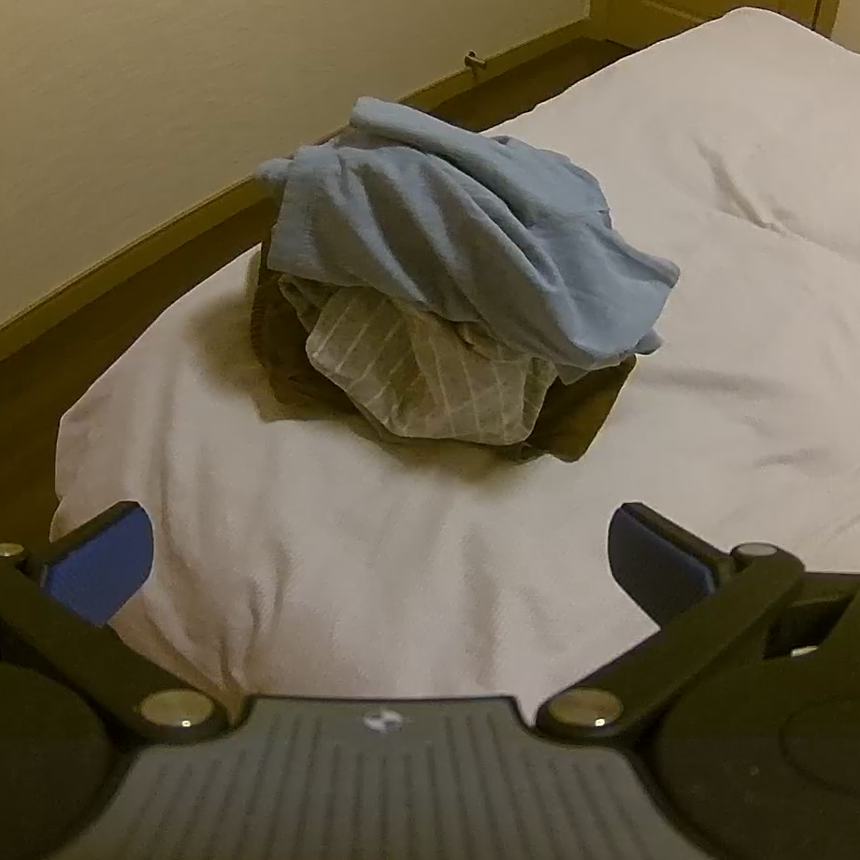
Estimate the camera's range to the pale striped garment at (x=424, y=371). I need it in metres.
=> Roughly 0.522 metres from the viewpoint.
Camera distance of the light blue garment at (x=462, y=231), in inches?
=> Close to 18.2 inches.
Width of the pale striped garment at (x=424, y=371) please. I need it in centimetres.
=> It measures about 9.2 centimetres.
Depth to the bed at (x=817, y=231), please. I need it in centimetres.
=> 68.1 centimetres.
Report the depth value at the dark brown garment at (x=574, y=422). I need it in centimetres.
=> I'd say 50.8 centimetres.
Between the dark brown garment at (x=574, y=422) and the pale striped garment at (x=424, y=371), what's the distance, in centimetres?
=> That's roughly 11.7 centimetres.
